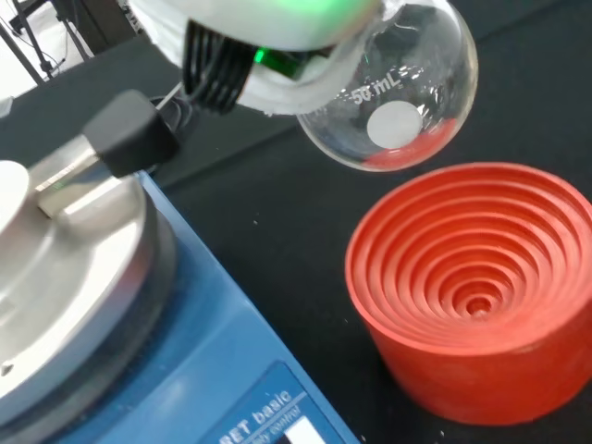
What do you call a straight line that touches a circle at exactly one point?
A tangent
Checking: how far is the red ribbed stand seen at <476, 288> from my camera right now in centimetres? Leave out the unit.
25.1
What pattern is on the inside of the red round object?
It has concentric ring-shaped ridges that step down toward the center.
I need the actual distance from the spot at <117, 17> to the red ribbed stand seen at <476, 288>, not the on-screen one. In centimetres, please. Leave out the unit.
272.1
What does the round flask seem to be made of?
Clear glass
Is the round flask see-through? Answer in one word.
Yes
